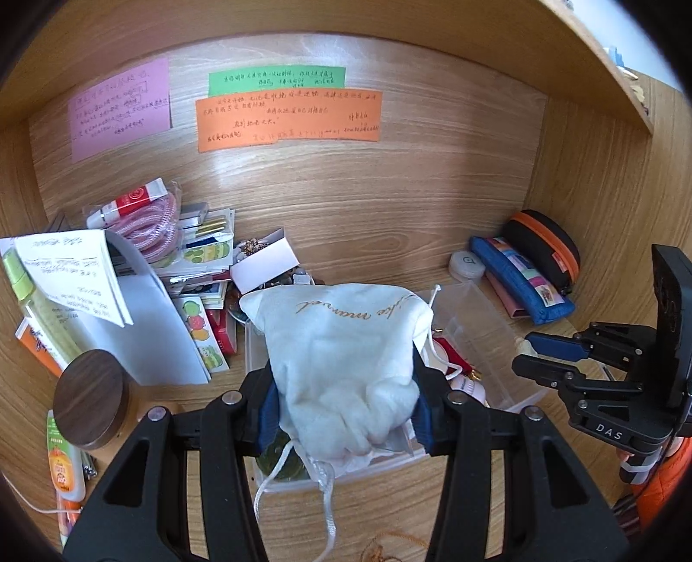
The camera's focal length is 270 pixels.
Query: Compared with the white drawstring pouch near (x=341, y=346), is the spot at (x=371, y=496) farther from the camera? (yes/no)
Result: yes
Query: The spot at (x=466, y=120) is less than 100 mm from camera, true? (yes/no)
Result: no
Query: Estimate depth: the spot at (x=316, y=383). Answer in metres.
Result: 0.085 m
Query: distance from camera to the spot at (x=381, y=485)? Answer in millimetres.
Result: 184 mm
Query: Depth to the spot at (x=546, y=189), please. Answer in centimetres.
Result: 35.2 cm
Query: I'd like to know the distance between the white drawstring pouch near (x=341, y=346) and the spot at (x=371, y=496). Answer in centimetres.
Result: 18.6 cm
